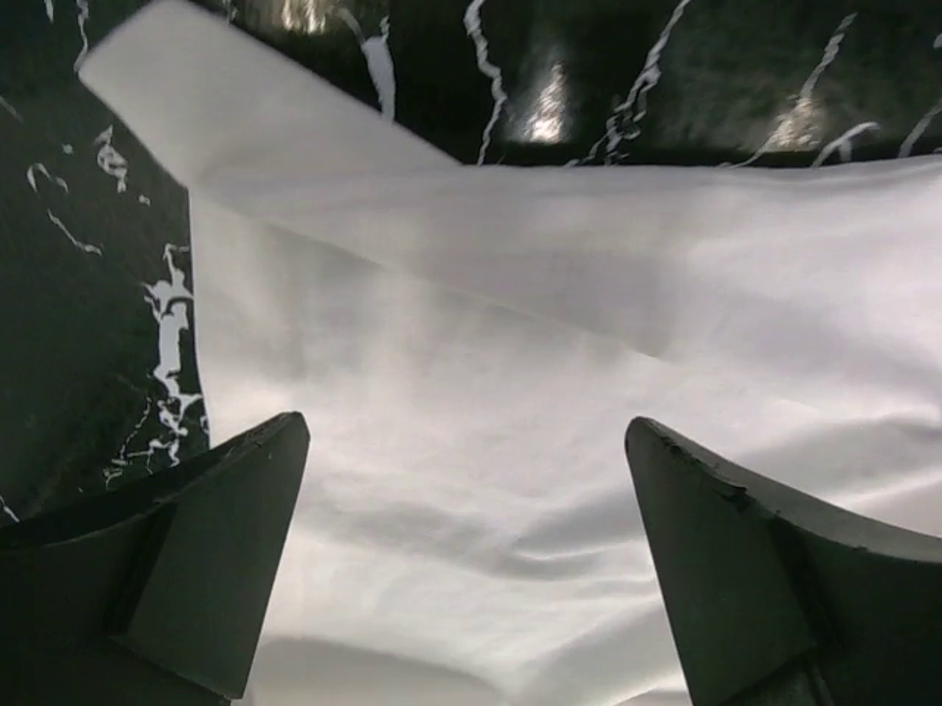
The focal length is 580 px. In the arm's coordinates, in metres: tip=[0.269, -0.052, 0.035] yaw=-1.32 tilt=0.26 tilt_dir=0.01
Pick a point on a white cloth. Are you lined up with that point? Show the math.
White cloth: pixel (468, 327)
Going straight down, the gripper lands at: (461, 374)
Gap right in the picture ≈ 0.002 m
Gap up in the picture ≈ 0.017 m
Picture right, in the arm's axes = (cos(yaw), sin(yaw)) = (cos(-1.32), sin(-1.32)) = (0.248, -0.969)
Picture up, in the arm's axes = (-sin(yaw), cos(yaw)) = (0.969, 0.248)
Move = gap right × picture right + gap up × picture up = 0.002 × (0.248, -0.969) + 0.017 × (0.969, 0.248) = (0.017, 0.002) m
New position = tip + move = (0.269, -0.052) + (0.017, 0.002) = (0.286, -0.050) m
Distance to move = √(0.017² + 0.002²) = 0.017 m
Lined up (within 0.02 m)? 0.017 < 0.02, so yes
